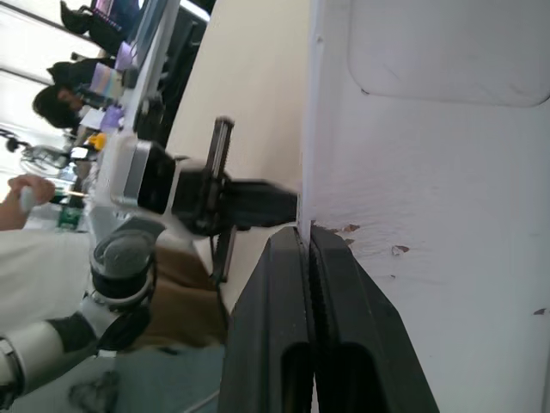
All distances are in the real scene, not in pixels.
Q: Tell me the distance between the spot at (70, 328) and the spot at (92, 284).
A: 0.049 m
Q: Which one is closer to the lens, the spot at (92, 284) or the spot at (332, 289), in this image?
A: the spot at (332, 289)
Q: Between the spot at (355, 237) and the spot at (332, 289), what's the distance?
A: 0.052 m
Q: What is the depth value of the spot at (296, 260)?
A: 0.075 m
